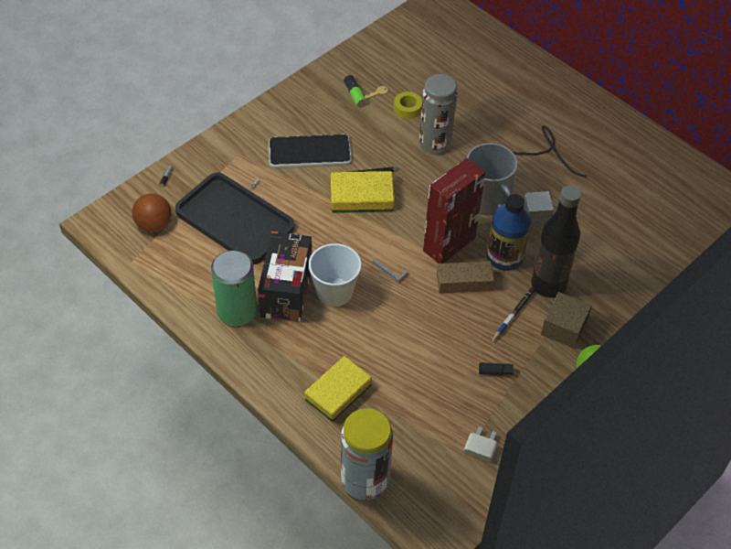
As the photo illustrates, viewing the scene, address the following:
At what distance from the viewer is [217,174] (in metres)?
2.085

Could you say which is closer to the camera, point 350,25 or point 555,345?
point 555,345

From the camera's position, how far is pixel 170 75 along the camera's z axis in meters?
3.495

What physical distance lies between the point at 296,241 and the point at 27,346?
1247 mm

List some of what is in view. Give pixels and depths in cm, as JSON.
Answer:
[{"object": "pencil", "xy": [514, 312], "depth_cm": 192.4}, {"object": "bottle", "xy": [557, 246], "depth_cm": 184.8}]

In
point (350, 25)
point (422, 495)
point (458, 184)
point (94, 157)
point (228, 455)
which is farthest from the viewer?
point (350, 25)

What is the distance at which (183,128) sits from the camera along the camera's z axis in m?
3.364

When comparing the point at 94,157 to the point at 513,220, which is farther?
the point at 94,157

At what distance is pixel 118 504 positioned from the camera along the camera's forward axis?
8.701 feet

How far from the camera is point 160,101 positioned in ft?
11.250

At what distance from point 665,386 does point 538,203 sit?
0.529 meters

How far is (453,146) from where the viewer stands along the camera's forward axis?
2158 millimetres

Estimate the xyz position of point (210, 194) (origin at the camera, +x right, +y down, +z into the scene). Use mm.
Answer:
(-274, -141, 2071)

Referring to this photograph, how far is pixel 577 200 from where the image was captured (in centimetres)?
178.7

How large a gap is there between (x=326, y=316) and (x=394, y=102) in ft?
1.615

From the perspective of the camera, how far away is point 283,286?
6.096 ft

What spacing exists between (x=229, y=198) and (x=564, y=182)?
60.0 centimetres

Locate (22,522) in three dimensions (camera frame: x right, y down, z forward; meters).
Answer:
(-0.767, 0.553, 2.621)
